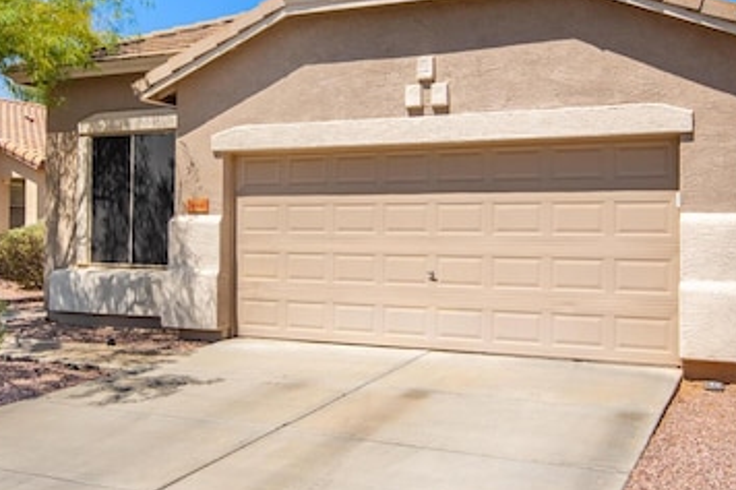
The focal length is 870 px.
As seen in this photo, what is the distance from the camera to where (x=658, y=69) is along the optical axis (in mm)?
9009

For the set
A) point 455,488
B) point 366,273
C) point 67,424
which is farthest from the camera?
point 366,273

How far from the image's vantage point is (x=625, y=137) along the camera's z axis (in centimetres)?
918

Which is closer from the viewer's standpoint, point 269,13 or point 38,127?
point 269,13

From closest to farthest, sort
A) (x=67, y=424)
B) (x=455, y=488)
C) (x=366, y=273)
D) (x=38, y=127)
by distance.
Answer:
(x=455, y=488), (x=67, y=424), (x=366, y=273), (x=38, y=127)

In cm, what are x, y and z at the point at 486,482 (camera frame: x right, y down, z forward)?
(77, 155, 573)

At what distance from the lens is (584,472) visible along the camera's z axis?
5.93 meters

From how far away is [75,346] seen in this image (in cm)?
1079

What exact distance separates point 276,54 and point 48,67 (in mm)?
3002

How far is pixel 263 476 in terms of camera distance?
5804 millimetres

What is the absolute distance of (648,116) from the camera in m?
8.97

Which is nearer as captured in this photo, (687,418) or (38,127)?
(687,418)

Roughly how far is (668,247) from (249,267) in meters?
5.06

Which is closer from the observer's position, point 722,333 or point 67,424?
point 67,424

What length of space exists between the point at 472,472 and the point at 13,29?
7.65 meters

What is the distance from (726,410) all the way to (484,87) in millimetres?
4154

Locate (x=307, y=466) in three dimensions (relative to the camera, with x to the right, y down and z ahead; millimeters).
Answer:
(-424, 1529, 6034)

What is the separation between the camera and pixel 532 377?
8.76m

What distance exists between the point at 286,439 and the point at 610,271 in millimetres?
4294

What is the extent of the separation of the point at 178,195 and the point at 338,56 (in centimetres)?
286

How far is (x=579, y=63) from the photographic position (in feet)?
30.5

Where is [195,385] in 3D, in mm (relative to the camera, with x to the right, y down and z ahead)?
(-1701, 1382, 8529)

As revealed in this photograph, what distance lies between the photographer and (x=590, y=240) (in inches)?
368
